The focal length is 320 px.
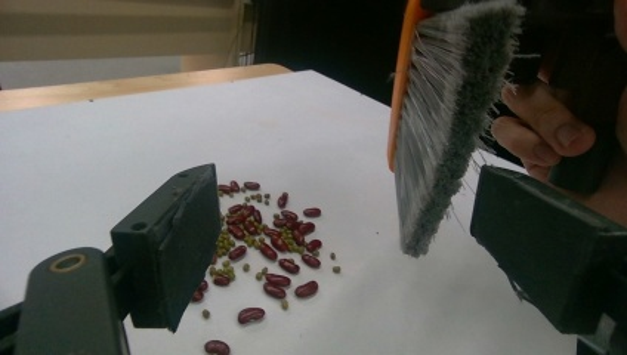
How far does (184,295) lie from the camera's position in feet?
0.243

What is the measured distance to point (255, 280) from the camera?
0.218 metres

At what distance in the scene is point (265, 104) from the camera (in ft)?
1.527

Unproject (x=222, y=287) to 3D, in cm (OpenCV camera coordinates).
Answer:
(-5.9, 7.2, 20.8)

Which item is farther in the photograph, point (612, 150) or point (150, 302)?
point (612, 150)

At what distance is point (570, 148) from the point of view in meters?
0.162

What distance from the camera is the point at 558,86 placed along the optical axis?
0.508ft

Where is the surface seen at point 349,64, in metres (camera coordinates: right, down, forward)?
(0.117, -0.370, 1.046)

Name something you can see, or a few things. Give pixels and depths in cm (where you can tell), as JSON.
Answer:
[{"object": "brush bristles", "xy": [451, 126]}, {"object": "beans", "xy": [266, 237], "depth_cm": 25.2}]

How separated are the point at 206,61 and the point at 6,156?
1.561m

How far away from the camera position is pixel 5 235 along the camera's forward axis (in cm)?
20.6

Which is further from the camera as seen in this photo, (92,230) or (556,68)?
(92,230)

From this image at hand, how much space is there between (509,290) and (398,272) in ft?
0.307

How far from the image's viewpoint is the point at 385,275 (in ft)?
0.804

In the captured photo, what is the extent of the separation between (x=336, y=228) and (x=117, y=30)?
1.500 m

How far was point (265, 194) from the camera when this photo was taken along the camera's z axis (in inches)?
11.48

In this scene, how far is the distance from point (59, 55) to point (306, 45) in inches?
37.88
